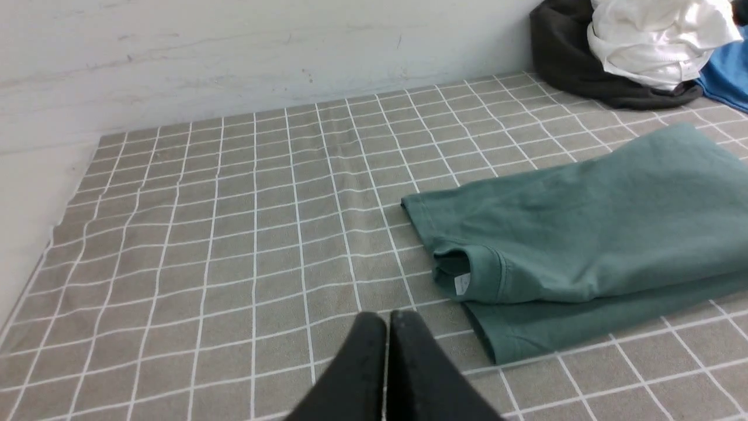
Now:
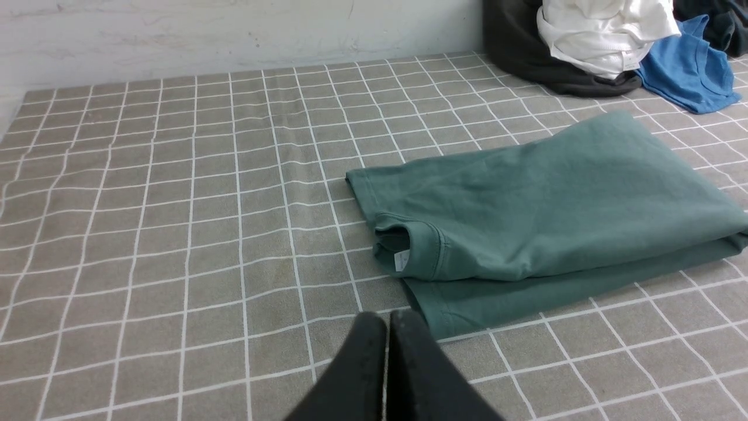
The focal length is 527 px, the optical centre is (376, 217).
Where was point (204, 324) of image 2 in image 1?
[272, 351]
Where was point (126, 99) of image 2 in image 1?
[191, 138]
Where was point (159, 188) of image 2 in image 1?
[225, 221]
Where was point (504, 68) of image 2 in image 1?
[555, 86]
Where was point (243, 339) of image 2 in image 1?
[309, 365]
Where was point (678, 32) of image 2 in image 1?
[739, 38]
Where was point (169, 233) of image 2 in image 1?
[235, 264]
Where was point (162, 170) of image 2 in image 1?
[226, 204]
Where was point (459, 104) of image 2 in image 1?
[512, 125]
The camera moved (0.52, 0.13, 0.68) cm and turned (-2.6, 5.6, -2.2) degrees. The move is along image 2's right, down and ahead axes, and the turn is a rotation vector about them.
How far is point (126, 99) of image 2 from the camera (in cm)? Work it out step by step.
In image 1: (191, 138)
Lens distortion: small
Without the rotation = (191, 138) rotated by (2.6, -5.6, 2.2) degrees = (133, 101)
Parallax in x = 133 - 126 = 7 px, too small to triangulate
Depth by eye ~ 73.1 cm
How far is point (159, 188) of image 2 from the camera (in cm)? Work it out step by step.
In image 1: (225, 221)
Lens distortion: small
Without the rotation = (225, 221) rotated by (2.6, -5.6, 2.2) degrees = (168, 190)
Parallax in x = 168 - 159 = 9 px, too small to triangulate
Depth by eye ~ 57.3 cm
